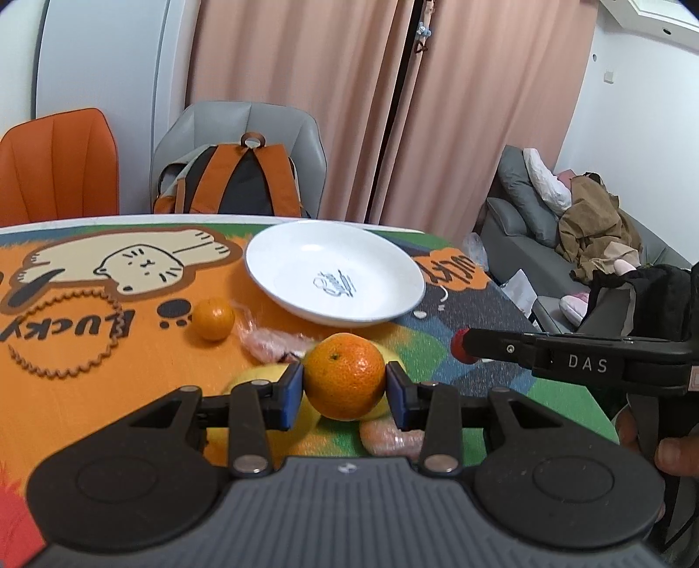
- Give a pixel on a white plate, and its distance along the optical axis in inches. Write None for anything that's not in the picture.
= <334, 273>, 16.2 inches
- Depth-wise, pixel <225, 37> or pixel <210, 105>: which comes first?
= pixel <210, 105>
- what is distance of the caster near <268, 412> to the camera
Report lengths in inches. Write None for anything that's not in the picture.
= None
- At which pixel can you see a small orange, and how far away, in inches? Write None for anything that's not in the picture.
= <213, 319>, 10.7 inches
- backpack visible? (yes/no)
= Yes.
